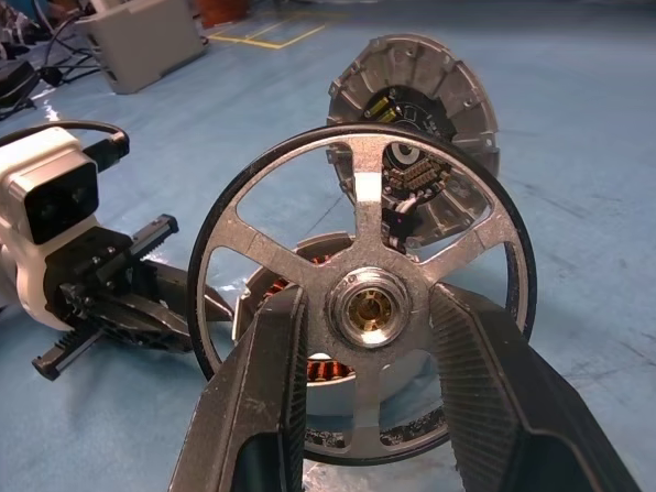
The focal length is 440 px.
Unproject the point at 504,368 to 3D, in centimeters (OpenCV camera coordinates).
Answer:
(2.7, 1.9, 6.6)

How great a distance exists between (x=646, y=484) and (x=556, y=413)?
0.438ft

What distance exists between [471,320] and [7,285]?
0.297 meters

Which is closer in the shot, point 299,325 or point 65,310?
point 299,325

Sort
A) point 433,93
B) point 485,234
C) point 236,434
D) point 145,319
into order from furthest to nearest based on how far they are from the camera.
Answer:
point 145,319
point 433,93
point 485,234
point 236,434

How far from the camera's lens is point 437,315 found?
0.284 feet

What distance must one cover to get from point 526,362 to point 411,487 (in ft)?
0.423

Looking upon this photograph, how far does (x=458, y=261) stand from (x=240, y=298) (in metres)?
0.106

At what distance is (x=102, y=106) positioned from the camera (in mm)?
784

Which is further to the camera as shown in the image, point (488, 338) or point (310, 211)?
point (310, 211)

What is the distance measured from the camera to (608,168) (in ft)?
0.939

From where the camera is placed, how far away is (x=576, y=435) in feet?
0.193

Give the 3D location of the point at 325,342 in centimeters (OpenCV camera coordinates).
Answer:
(-0.1, 2.2, 9.8)

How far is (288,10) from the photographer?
974mm

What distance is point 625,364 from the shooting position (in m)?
0.185

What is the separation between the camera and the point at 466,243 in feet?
0.337

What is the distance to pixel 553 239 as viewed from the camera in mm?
251

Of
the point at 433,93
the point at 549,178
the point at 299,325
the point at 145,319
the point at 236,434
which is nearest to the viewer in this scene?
the point at 236,434

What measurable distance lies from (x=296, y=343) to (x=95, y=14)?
0.803 meters

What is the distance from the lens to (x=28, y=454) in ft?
0.753

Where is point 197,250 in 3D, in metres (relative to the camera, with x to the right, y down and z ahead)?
(-0.031, 0.001, 0.102)

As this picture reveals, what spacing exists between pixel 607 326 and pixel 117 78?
30.94 inches

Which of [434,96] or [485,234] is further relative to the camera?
[434,96]
